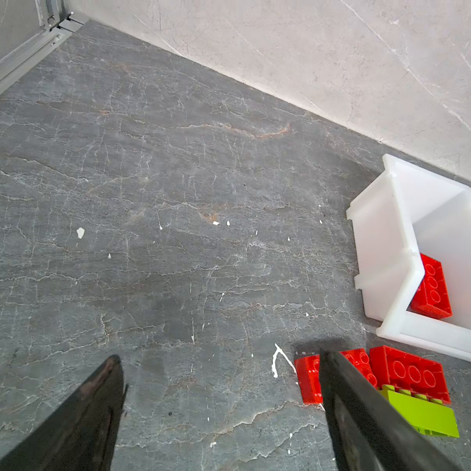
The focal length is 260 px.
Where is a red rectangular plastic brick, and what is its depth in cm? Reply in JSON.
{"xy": [402, 370], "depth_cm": 23.8}
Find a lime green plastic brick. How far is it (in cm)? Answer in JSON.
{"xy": [431, 417], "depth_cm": 21.4}
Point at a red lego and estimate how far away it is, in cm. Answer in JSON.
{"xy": [431, 303], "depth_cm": 28.7}
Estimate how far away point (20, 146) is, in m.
0.266
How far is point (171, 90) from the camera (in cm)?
37.8
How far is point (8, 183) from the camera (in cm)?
24.4
